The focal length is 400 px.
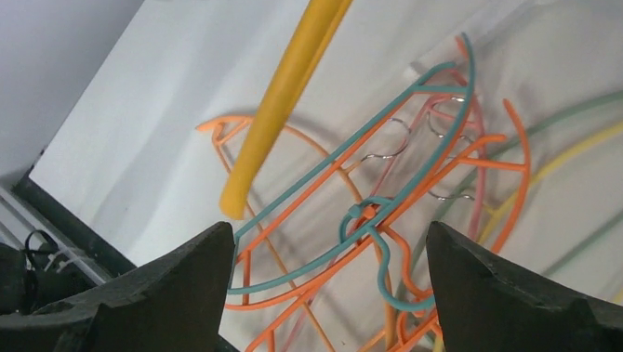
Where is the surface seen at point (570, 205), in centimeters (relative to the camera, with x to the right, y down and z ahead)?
(23.6, 2.7, 34.9)

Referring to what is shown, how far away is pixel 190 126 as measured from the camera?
567 millimetres

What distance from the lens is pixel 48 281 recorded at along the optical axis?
0.50m

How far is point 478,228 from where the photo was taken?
36.8 cm

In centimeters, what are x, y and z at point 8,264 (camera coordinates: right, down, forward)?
(-33.0, 9.7, 45.2)

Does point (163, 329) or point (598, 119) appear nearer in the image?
point (163, 329)

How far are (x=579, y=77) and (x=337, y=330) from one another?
35.0 cm

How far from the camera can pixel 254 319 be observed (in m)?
0.44

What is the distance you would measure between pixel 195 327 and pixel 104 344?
4.4 cm

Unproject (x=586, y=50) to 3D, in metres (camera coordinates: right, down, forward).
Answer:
(0.279, -0.128, 0.390)

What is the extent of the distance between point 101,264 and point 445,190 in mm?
460

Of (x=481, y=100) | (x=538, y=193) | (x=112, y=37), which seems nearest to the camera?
(x=538, y=193)

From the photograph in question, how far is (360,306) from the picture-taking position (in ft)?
1.29

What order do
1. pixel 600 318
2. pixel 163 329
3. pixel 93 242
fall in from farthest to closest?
pixel 93 242 > pixel 163 329 > pixel 600 318

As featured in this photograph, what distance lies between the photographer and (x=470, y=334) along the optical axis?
0.10 meters

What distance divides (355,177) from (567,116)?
0.22 meters

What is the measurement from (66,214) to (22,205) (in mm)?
96

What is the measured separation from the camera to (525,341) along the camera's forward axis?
0.07m

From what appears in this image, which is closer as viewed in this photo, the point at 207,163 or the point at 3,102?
the point at 207,163

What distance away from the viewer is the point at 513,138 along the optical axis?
0.39m

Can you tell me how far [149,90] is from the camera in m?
0.63

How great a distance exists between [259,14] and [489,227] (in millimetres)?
436

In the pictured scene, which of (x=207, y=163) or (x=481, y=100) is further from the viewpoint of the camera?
(x=207, y=163)
